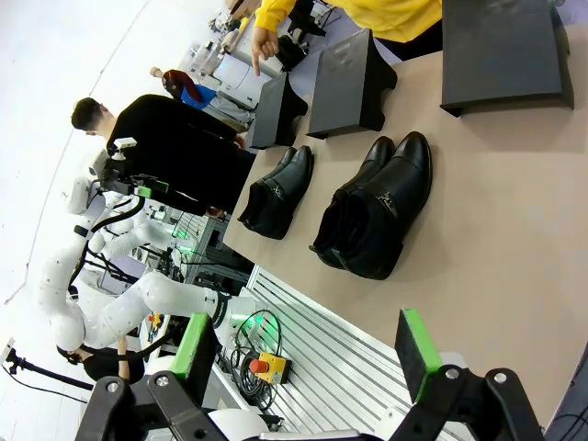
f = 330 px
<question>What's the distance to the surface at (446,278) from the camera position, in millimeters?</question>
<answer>The surface at (446,278) sits about 442 millimeters away.</answer>
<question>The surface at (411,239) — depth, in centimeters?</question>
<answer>Around 52.4 centimeters.</answer>
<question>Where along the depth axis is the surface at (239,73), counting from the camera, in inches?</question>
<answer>About 155.8 inches from the camera.</answer>
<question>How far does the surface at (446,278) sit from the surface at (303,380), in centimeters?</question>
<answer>Roughly 53.5 centimeters.</answer>
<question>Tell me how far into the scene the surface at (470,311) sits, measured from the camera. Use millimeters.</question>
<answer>Roughly 390 millimeters.</answer>
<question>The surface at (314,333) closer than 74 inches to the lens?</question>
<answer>Yes</answer>
